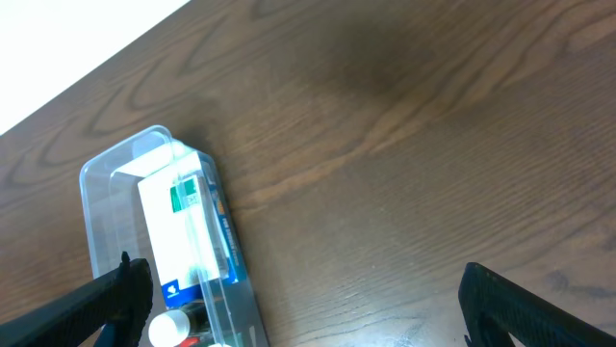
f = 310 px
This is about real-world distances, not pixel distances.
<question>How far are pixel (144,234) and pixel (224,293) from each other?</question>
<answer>Roughly 0.164 m.</answer>
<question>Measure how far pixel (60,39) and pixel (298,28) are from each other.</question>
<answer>My estimate is 0.357 m.</answer>
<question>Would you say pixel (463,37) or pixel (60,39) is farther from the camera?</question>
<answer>Farther: pixel (60,39)</answer>
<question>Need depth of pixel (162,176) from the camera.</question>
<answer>It's 0.400 m away.</answer>
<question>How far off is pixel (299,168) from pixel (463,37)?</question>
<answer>Roughly 0.237 m.</answer>
